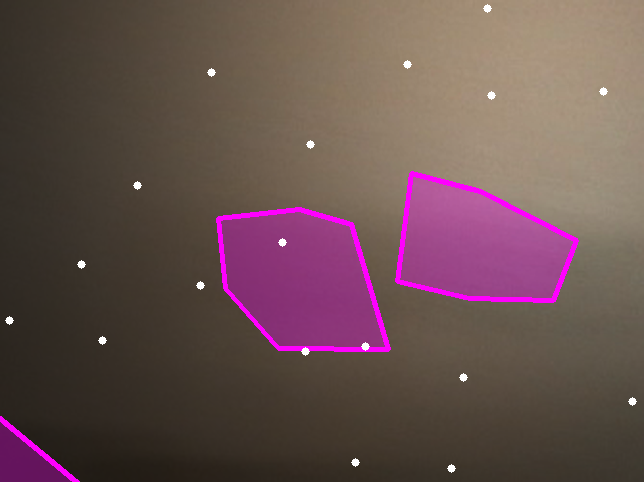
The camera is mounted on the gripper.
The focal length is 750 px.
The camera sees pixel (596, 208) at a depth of 24.5 cm.
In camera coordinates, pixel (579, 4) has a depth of 24.2 cm.
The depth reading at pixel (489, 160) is 23.9 cm.
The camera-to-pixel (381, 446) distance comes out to 23.5 cm.
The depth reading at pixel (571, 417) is 24.6 cm.
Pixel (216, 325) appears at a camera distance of 22.5 cm.
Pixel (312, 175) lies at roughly 22.9 cm from the camera.
